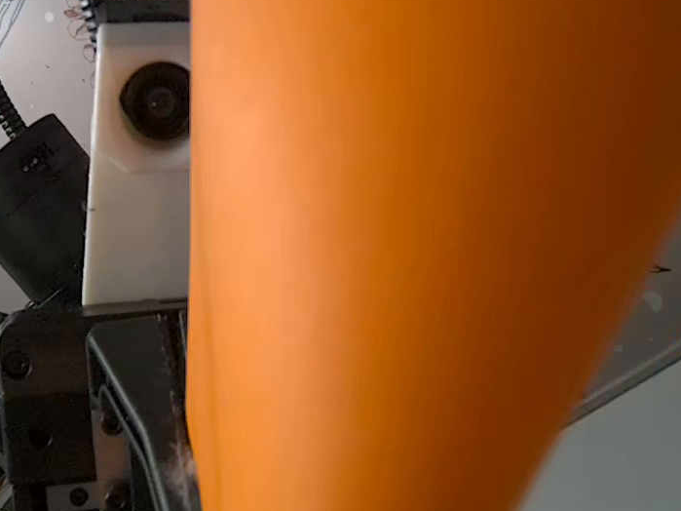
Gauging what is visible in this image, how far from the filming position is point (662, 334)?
833 millimetres

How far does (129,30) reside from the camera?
5.87 inches

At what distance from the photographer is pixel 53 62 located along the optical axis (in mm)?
664

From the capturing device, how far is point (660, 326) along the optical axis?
2.723ft

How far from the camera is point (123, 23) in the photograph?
14.9 cm

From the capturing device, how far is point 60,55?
26.12 inches

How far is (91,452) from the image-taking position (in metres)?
0.178

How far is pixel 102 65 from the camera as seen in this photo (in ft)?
0.494

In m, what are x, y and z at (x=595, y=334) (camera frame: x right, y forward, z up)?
(0.021, 0.061, -0.007)

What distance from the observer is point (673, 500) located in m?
0.624

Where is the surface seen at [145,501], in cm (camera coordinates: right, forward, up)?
(-5.5, 17.6, -6.5)
